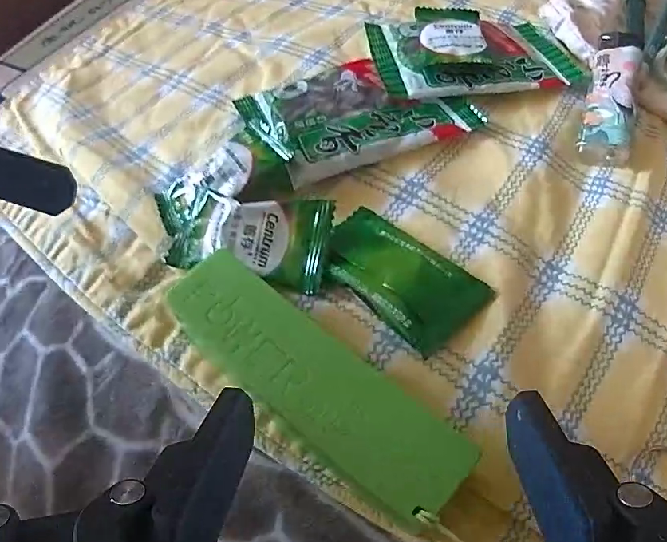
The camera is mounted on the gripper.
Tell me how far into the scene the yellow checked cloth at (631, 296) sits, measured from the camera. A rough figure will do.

0.14 m.

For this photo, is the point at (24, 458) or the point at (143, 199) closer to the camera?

The point at (24, 458).

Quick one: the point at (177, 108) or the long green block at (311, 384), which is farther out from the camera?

The point at (177, 108).

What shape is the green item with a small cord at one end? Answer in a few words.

A long rectangular bar

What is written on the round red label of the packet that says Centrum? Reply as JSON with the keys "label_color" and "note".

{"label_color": "white", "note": "The round label that says Centrum is white, not red."}

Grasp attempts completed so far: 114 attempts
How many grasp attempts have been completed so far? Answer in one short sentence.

114 grasp attempts have been completed so far.

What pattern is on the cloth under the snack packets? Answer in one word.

Plaid

